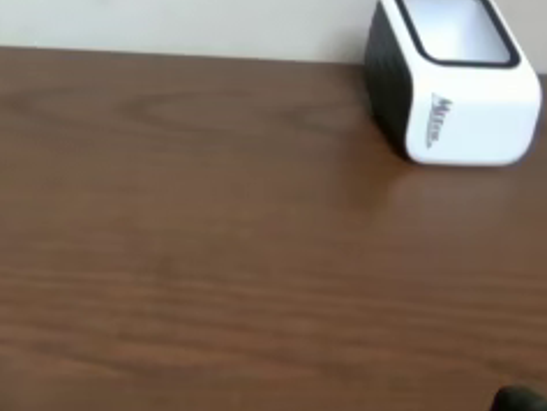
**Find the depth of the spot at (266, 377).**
34.0 centimetres

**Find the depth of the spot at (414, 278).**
42.1 centimetres

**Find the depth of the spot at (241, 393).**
32.9 centimetres

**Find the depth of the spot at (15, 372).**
30.9 centimetres

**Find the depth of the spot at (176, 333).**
35.0 centimetres

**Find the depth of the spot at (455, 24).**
52.4 centimetres

